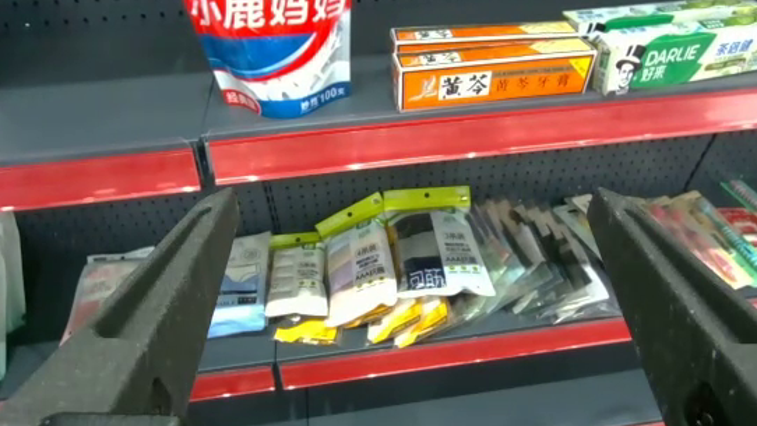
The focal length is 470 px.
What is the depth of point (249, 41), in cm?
39.1
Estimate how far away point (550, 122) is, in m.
0.442
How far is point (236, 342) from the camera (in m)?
0.732
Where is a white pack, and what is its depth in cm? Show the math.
Location: (298, 296)
Edge pixels: (271, 274), (323, 274)
Span in pixels = 323 - 271 = 52 px
True span: about 8.6 cm
Distance = focal length * true span / span in pixels = 470 * 8.6 / 52 = 77.7 cm
